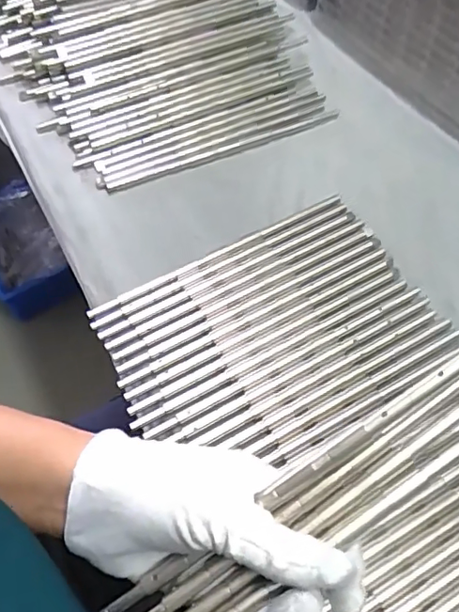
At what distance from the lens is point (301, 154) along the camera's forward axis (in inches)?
18.67

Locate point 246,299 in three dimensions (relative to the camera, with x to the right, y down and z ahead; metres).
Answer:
(0.011, -0.005, 0.390)

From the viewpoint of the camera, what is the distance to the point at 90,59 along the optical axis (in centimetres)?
51.3

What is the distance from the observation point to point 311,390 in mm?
354

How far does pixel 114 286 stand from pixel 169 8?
1.013 feet

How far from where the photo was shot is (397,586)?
11.52 inches

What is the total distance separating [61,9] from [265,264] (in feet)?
1.135

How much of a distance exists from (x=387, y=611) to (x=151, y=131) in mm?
400

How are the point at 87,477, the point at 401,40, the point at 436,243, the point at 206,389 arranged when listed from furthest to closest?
1. the point at 401,40
2. the point at 436,243
3. the point at 206,389
4. the point at 87,477

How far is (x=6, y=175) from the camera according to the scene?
1505 millimetres

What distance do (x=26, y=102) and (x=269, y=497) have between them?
1.479 feet

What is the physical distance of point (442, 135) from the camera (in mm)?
481

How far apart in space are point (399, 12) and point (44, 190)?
33.5 cm

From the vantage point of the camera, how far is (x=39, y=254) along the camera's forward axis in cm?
119.9

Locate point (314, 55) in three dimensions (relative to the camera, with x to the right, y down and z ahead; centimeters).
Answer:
(8.1, -23.9, 53.4)

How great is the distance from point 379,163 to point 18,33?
39.1 centimetres

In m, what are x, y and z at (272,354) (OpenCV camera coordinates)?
(0.028, 0.033, 0.369)

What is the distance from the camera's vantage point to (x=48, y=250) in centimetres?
120.0

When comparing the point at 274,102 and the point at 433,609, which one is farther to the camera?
the point at 274,102

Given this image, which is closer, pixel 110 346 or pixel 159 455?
pixel 159 455

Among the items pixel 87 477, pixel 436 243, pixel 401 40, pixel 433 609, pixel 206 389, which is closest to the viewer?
pixel 87 477

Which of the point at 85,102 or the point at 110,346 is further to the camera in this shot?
the point at 85,102

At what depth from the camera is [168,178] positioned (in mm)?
466
